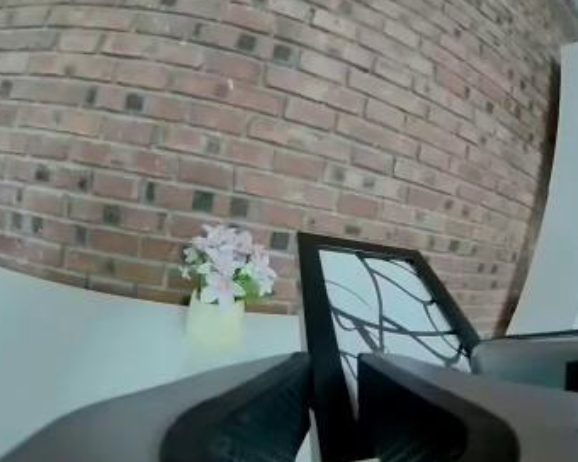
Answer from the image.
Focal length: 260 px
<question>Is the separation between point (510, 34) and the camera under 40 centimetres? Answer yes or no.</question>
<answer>no</answer>
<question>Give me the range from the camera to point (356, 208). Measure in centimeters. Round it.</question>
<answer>59 centimetres</answer>
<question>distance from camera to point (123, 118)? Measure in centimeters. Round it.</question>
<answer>46 centimetres</answer>
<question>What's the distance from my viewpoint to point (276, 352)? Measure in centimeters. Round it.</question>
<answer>43 centimetres</answer>
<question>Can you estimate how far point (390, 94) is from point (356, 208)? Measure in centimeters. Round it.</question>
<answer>30 centimetres</answer>
